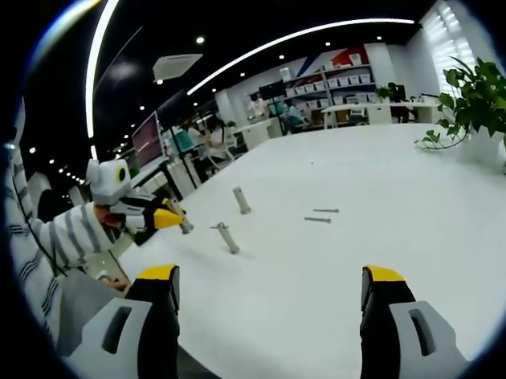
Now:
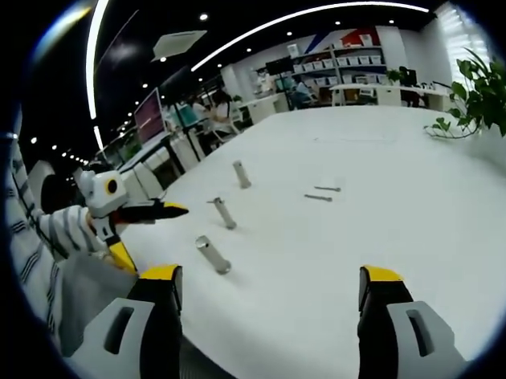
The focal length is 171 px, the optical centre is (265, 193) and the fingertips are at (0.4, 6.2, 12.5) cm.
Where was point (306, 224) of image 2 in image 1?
[307, 245]
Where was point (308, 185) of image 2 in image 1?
[306, 208]
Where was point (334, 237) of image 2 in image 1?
[335, 255]
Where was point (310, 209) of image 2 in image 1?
[310, 231]
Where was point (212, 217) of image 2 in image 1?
[216, 242]
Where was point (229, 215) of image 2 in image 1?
[232, 240]
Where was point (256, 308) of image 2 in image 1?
[261, 328]
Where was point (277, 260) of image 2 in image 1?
[280, 282]
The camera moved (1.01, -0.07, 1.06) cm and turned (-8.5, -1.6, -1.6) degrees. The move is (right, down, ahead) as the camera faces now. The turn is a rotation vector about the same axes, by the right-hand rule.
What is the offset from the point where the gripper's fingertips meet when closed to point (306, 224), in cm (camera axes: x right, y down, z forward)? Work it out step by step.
Same point in image 1: (307, 245)
Lens distortion: small
Corrected for the turn = (307, 245) rotated by (8.5, 1.6, 1.6) degrees = (310, 220)
Disparity in x = 310 - 306 = 4 px, too small to triangulate
Depth by eye ~ 25.2 cm
Right of the camera ~ 6.3 cm
Down from the camera ~ 4.7 cm
Offset = (right, down, depth) - fingertips = (6.3, 4.7, 25.2) - (0.4, 6.2, 12.5) = (5.9, -1.5, 12.7) cm
Would the fingertips close on that exact spot? no
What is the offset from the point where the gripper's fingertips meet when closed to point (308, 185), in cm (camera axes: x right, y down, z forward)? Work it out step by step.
Same point in image 1: (306, 208)
Lens distortion: small
Corrected for the turn = (306, 208) rotated by (8.5, 1.6, 1.6) degrees = (311, 184)
Disparity in x = 311 - 308 = 3 px, too small to triangulate
Depth by eye ~ 32.9 cm
Right of the camera = (x - centre x) * depth / focal length = (308 - 265) * 32.9 / 171 = 8.3 cm
Down from the camera = (y - centre y) * depth / focal length = (185 - 193) * 32.9 / 171 = -1.5 cm
Offset = (right, down, depth) - fingertips = (8.3, -1.5, 32.9) - (0.4, 6.2, 12.5) = (7.9, -7.7, 20.4) cm
Would the fingertips close on that exact spot? no
